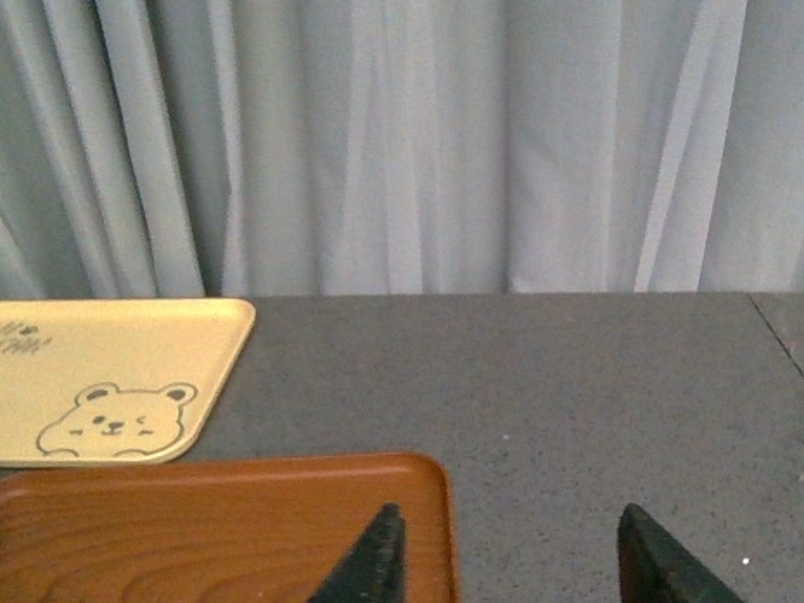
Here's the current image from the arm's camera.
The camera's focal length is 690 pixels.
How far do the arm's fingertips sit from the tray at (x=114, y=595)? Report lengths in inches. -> 14.2 inches
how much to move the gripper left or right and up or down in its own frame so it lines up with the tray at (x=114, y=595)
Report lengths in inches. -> left by 7.8 inches, down by 9.1 inches
